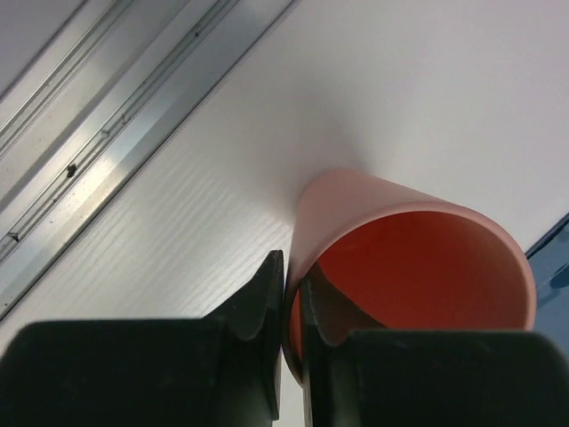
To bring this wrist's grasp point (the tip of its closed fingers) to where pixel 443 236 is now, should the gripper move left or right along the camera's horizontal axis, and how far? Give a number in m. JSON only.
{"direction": "right", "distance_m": 0.072}

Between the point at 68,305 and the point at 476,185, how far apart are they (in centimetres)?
30.2

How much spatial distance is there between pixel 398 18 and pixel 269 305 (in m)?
0.198

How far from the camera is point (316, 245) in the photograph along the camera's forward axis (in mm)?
107

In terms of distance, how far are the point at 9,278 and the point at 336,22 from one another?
0.792 feet

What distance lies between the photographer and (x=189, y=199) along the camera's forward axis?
21.2 cm

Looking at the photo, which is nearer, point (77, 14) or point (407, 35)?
point (77, 14)

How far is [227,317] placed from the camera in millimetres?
79

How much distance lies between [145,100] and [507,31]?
23.8 centimetres

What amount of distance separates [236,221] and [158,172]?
0.184ft

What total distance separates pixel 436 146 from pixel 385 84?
0.063 metres

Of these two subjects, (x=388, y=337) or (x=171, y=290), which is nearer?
(x=388, y=337)

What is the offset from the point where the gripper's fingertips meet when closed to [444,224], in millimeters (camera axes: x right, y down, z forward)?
(71, -14, 11)

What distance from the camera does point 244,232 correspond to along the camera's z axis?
23.0 centimetres

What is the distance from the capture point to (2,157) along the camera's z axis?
181 mm

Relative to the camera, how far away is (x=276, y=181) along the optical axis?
0.733ft

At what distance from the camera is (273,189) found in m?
0.225

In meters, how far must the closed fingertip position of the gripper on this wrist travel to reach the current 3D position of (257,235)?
0.087

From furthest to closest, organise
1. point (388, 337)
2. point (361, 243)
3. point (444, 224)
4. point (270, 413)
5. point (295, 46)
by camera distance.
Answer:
point (361, 243)
point (295, 46)
point (444, 224)
point (270, 413)
point (388, 337)

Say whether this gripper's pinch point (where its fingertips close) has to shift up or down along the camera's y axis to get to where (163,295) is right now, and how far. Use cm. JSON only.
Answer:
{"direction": "down", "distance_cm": 3.5}

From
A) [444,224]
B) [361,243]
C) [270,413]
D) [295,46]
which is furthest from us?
[361,243]

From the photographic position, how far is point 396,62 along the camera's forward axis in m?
0.217

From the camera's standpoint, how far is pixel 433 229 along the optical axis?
172 mm

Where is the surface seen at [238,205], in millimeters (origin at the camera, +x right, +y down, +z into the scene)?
(-32, -6, 222)

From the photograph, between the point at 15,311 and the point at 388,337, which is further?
the point at 15,311

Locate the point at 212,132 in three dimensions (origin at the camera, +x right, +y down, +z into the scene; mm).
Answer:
(-45, -47, 201)

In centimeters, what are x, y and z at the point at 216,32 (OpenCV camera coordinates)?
(-4.0, -9.9, 18.8)
